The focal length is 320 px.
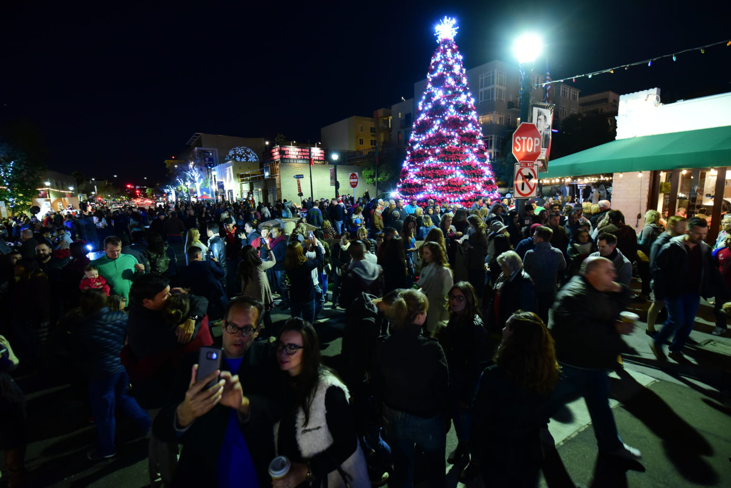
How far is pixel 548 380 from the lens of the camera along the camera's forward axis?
2094mm

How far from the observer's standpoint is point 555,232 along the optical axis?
685cm

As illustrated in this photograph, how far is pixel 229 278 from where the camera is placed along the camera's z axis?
326 inches

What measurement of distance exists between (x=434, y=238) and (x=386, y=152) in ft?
119

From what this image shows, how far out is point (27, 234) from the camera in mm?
7117

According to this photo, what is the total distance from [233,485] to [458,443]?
2.32 m

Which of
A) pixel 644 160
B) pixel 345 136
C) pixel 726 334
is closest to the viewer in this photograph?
pixel 726 334

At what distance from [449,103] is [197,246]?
1894 centimetres

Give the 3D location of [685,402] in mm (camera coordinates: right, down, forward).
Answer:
(3673, 1816, 3719)

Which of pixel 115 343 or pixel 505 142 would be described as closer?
pixel 115 343

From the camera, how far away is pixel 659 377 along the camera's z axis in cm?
421

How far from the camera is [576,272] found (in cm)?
540

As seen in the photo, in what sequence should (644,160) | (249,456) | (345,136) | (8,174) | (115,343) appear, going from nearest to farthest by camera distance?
(249,456) → (115,343) → (644,160) → (8,174) → (345,136)

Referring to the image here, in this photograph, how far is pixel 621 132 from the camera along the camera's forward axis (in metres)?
12.4

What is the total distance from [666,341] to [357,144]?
57.2 m

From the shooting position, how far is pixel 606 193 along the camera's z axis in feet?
56.6

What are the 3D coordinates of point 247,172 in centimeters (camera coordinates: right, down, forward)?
(-1762, -1075, 4841)

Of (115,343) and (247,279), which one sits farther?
(247,279)

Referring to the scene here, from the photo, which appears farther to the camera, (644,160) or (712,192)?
(712,192)

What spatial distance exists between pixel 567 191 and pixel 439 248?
27.1 m

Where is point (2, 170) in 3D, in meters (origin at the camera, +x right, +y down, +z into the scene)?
(-23.87, -4.85, 21.28)

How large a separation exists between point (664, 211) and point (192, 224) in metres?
22.3

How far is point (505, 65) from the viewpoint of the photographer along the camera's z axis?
38.5m
